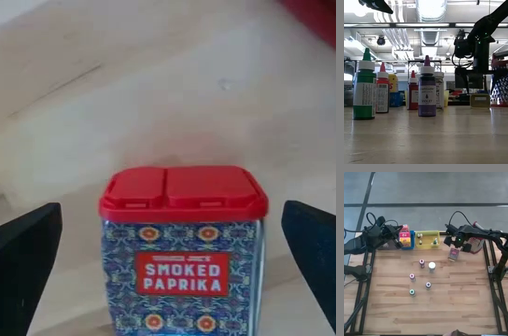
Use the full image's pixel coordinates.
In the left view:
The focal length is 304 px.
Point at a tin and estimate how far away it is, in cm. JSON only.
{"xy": [183, 247], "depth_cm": 12.1}
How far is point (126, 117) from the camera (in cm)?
15.2
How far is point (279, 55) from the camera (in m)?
0.137
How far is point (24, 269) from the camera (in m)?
0.079
